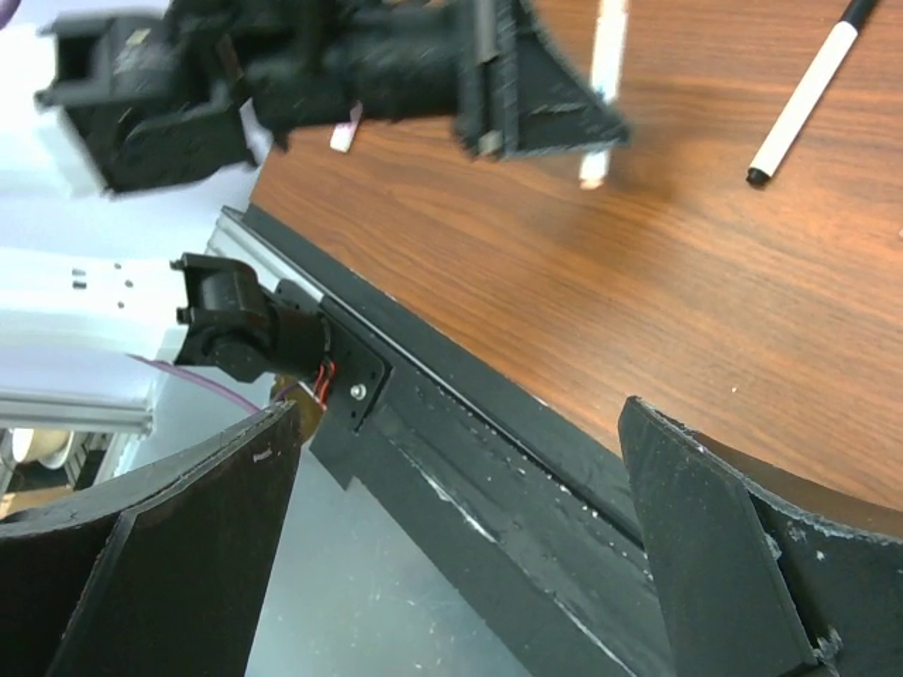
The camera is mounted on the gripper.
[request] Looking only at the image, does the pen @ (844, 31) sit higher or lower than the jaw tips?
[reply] higher
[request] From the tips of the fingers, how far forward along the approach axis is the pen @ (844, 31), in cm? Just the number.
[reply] 24.1
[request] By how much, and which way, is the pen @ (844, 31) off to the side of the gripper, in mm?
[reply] right by 208
